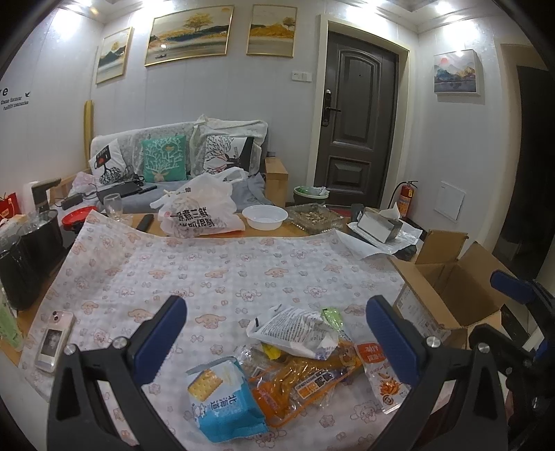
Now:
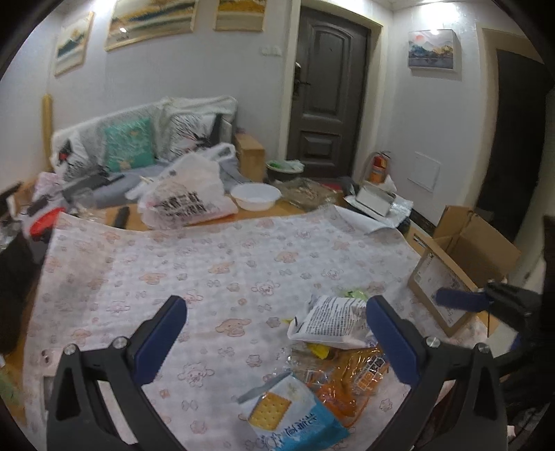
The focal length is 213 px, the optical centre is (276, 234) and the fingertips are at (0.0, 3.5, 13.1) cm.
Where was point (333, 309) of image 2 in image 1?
[289, 316]
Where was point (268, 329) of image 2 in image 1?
[238, 327]
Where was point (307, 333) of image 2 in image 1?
[262, 334]
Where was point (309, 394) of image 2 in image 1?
[240, 379]
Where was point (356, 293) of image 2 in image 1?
[330, 311]
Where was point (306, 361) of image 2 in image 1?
[259, 359]
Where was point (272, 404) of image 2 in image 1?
[208, 380]
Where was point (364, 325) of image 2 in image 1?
[316, 337]
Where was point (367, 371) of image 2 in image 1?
[312, 381]
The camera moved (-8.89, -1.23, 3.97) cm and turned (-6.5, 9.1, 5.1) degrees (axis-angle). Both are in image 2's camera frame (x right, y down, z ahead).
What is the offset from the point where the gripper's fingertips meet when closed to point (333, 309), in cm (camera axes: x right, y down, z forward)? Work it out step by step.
Same point in image 1: (289, 316)
Lens distortion: small
With the camera's turn undone = (289, 316) rotated by (6.5, -9.1, -5.1) degrees = (261, 289)
Disparity in x = 261 - 333 = -72 px
Pixels from centre = 261 - 276 = -15 px
Depth = (focal length * move right - pixels from centre * move ahead) / disparity = (213 * (-8.89) - (-15) * 3.97) / (-72) = (-1893.57 - (-59.55)) / (-72) = -1834.02 / (-72) = 25.5 cm
Right of the camera: about 7.3 cm
Down from the camera: about 9.5 cm
Offset = (right, down, depth) - fingertips = (7.3, 9.5, 25.5) - (0.0, 3.5, 13.1) = (7.3, 6.0, 12.4) cm
Is that point where the fingertips would close? no
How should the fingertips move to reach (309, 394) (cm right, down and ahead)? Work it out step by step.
Same point in image 1: (240, 379)
Lens distortion: too large to triangulate
Depth: about 15.9 cm
Right of the camera: about 3.2 cm
Down from the camera: about 15.2 cm
Offset = (right, down, depth) - fingertips = (3.2, 15.2, 15.9) - (0.0, 3.5, 13.1) = (3.2, 11.7, 2.8) cm
Is that point where the fingertips would close? no
